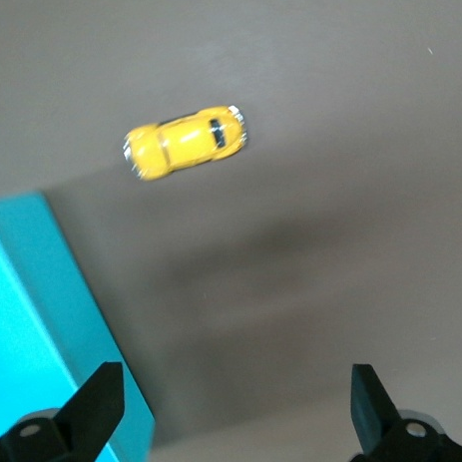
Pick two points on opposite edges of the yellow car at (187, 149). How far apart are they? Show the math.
True span ~ 4.5 cm
Endpoints: (179, 118), (192, 166)
Span in the image = sqrt((192 - 179)**2 + (166 - 118)**2) = 50 px
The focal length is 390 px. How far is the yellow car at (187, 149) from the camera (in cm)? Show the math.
Distance = focal length * true span / span in the image = 390 * 4.5 / 50 = 35.1 cm
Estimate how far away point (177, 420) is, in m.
0.468
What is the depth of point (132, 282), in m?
0.414
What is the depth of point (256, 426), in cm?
47.5
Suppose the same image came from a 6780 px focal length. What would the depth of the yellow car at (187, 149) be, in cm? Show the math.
Distance = focal length * true span / span in the image = 6780 * 4.5 / 50 = 610.2 cm
